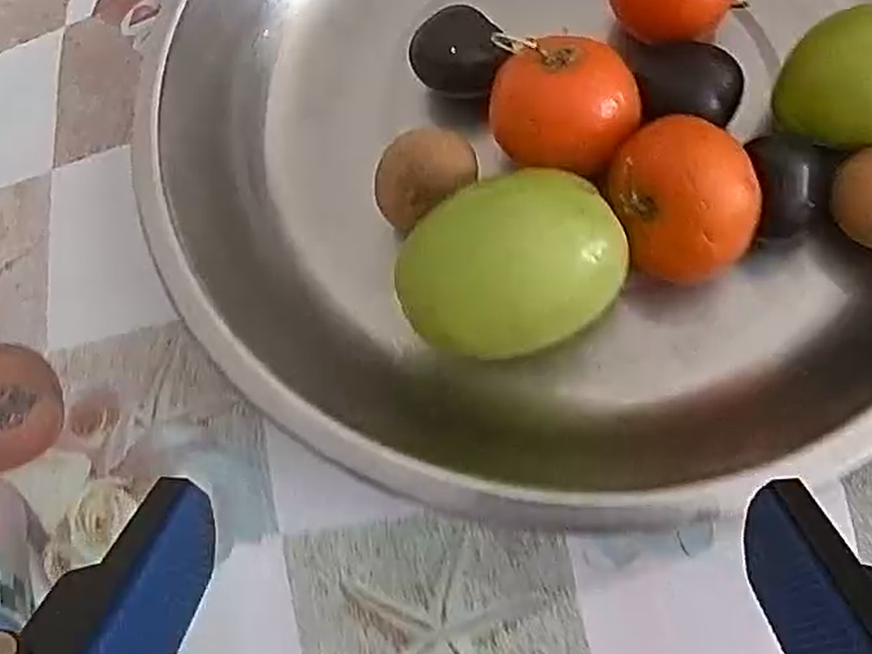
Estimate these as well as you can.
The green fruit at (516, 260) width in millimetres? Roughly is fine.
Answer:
50
